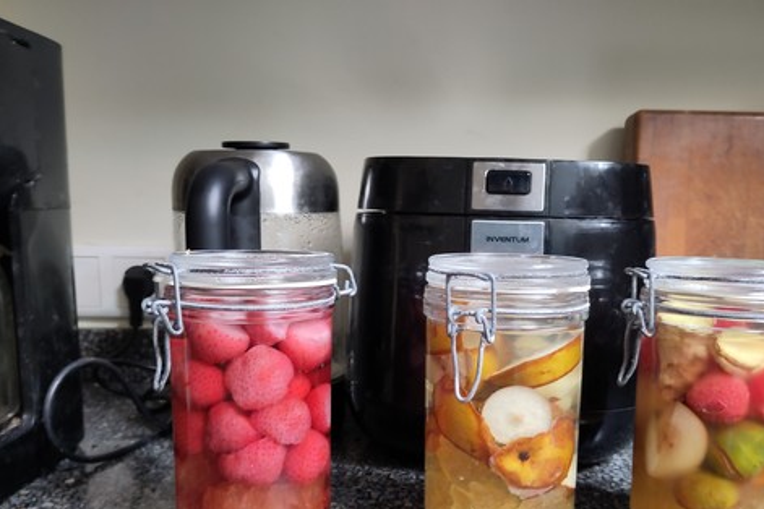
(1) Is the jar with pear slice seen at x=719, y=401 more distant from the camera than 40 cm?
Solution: yes
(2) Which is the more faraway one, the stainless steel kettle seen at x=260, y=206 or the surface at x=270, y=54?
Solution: The surface at x=270, y=54 is further away.
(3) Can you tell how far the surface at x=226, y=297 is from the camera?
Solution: 72.4 cm from the camera.
